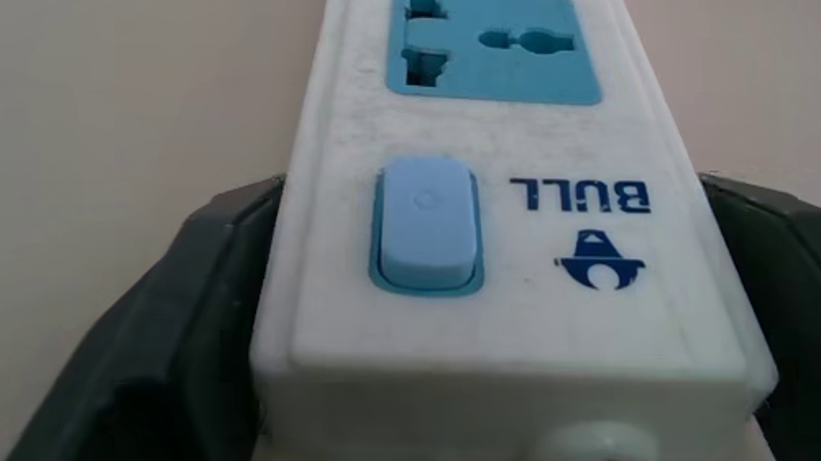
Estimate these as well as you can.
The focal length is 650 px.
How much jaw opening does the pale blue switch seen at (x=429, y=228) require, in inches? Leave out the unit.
0.5
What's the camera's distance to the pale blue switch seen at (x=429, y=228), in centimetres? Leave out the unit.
7.1
